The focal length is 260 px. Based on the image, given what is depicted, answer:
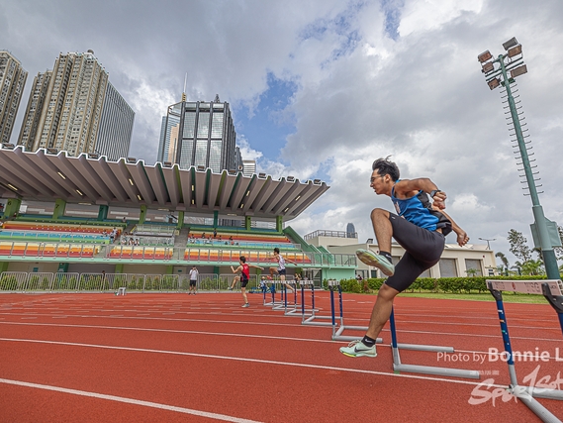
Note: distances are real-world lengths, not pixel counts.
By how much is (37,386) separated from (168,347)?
5.11 feet

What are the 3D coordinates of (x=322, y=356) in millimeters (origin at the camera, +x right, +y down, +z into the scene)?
(502, 1801, 3304)

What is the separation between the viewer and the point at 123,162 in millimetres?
20452

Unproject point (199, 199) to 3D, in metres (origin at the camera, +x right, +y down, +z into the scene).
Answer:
(-8.79, -1.26, 28.03)

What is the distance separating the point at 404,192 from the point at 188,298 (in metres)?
12.9

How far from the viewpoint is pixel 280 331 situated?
16.0 ft

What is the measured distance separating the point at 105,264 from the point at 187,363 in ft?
73.4

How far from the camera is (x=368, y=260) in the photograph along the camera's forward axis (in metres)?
2.14

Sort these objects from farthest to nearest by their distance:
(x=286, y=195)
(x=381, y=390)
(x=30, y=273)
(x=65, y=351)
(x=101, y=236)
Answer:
(x=286, y=195)
(x=101, y=236)
(x=30, y=273)
(x=65, y=351)
(x=381, y=390)

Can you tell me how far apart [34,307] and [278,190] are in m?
20.1

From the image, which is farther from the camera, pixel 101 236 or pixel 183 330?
pixel 101 236

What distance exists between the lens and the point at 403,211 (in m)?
2.50

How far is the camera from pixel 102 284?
1638 centimetres

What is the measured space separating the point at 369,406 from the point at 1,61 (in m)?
107

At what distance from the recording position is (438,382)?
8.10ft

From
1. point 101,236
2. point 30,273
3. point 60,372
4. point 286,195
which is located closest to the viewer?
point 60,372

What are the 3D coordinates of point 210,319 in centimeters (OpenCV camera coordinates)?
(-172, 260, 633)

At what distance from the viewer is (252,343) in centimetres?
398

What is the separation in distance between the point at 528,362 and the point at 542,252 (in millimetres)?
6222

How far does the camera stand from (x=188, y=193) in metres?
26.8

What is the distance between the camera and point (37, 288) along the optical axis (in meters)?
15.0

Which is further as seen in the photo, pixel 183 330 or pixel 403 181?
pixel 183 330

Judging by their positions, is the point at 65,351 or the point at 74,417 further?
the point at 65,351
